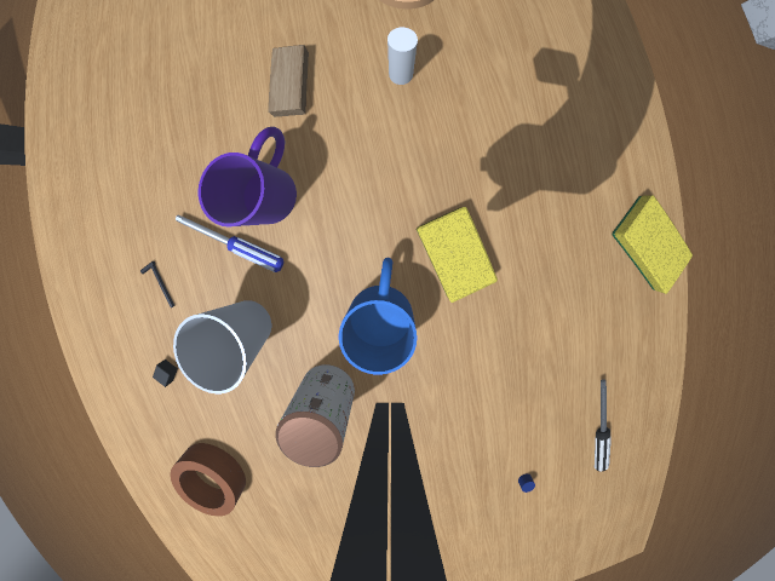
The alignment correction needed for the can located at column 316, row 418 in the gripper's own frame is 6.7 centimeters to the left and 9.6 centimeters down.
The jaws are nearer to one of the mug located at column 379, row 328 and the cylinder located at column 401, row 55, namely the mug.
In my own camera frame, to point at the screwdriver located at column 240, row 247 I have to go up.
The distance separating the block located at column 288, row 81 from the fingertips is 35.3 centimeters.
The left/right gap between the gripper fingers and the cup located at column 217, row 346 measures 19.7 centimeters to the left.
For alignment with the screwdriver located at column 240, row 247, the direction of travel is left.
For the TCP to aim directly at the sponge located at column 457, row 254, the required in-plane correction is 6.9 centimeters to the right and 3.9 centimeters up.
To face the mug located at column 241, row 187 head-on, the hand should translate 16.8 centimeters to the left and 11.6 centimeters up.
